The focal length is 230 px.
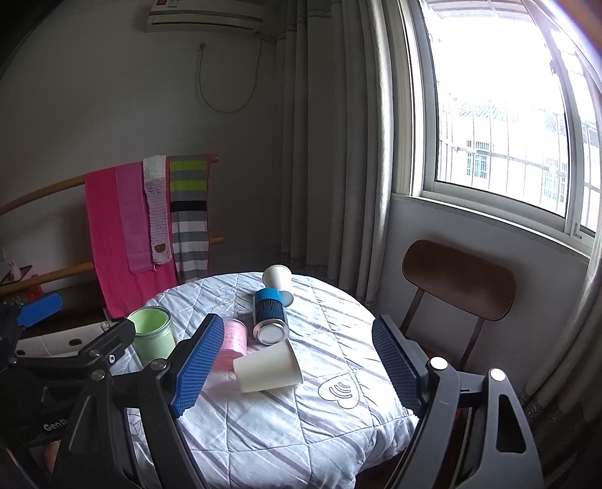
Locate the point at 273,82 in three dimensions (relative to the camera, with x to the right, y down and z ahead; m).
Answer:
(-0.174, -1.325, 1.392)

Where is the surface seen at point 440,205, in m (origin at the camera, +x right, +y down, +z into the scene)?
(0.520, -0.188, 0.711)

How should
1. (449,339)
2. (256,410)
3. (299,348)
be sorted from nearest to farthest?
1. (256,410)
2. (299,348)
3. (449,339)

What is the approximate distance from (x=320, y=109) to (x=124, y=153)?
1181 mm

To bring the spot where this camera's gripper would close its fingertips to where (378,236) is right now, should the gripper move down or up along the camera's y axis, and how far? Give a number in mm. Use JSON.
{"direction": "up", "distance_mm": 121}

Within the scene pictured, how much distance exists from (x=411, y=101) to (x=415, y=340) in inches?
38.91

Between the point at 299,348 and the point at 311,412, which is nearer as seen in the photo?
the point at 311,412

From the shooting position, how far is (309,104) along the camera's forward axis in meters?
1.040

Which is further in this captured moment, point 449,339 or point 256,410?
point 449,339

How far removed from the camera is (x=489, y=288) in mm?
532

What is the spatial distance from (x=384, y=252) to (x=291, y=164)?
0.729 meters

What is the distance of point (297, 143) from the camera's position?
3.840 feet

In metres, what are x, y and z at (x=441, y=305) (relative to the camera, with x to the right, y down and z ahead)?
(0.544, 0.180, 0.739)

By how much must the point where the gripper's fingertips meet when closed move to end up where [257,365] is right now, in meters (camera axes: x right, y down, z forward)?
(-0.053, 0.108, 0.153)

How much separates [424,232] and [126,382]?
926 millimetres

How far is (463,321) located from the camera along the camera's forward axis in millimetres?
655

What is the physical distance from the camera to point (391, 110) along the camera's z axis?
0.734m

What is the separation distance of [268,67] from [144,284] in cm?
173.8

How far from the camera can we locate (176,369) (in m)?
0.071

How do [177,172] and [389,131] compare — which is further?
[177,172]

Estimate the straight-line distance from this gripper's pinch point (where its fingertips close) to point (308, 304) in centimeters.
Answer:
39.8

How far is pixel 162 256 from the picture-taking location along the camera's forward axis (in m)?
1.057

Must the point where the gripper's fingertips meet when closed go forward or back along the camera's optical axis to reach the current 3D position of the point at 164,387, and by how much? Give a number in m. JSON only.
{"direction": "back", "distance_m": 0.065}

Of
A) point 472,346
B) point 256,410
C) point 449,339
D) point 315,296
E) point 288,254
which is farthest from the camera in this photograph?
point 288,254

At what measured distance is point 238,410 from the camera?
0.846ft

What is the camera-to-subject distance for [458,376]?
0.198 ft

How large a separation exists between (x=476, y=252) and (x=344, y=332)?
58.0 cm
